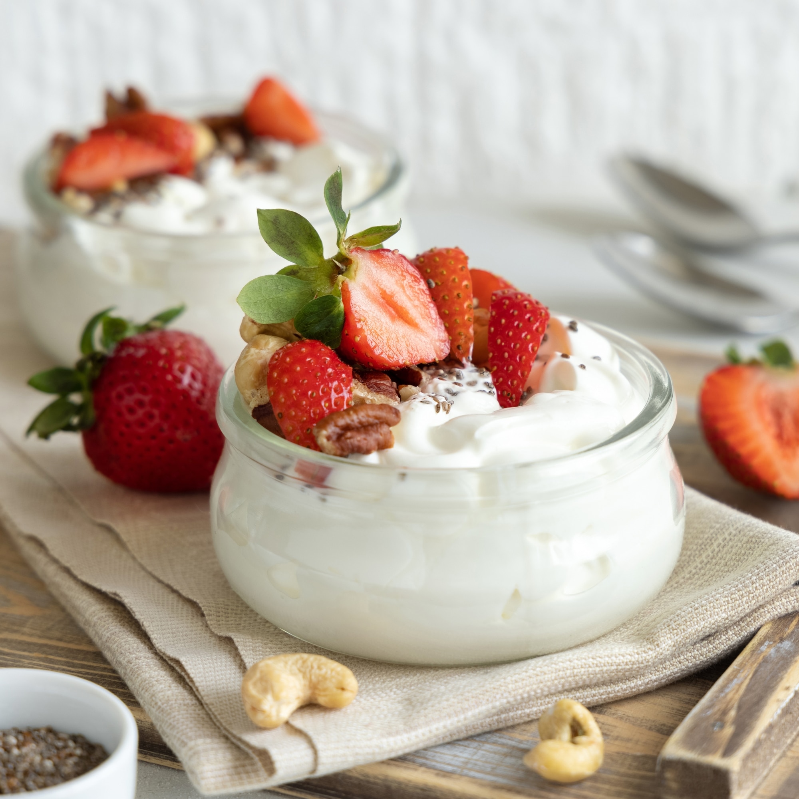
Which has the larger distance to the camera, the sliced strawberry @ (110, 162) or the pecan half @ (357, 430)?

sliced strawberry

Give me the depth of the whole strawberry @ (140, 404). Measure in cm. Leave out the unit.

41.7

Depth reading at the cashew nut @ (295, 686)? Measure in cm. Leave out the unit.

33.2

Find the distance between the glass jar @ (450, 538) and the camera. Measure in cm. Leave out the unit.

33.8

Under 20 cm from the camera, point (373, 248)? (yes/no)

No

How distant is the cashew nut @ (295, 686) from the sliced strawberry @ (110, 162)? Measure in cm. Leave out the unit.

24.0

distance from the glass jar @ (450, 538) to the pecan half @ (357, 430)? Measure in cm. Leave out the unit.

2.9

Find the depth of point (488, 459). Measure in cm. Leave out the unit.

33.9

